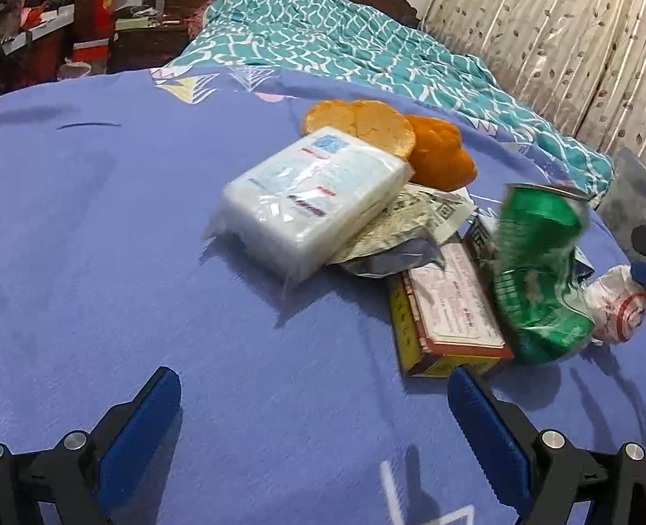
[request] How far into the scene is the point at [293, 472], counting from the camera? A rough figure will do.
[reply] ~111 millimeters
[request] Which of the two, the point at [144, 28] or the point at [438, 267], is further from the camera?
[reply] the point at [144, 28]
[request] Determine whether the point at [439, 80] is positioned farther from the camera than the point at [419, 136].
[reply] yes
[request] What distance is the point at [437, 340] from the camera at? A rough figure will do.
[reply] ~144 millimeters
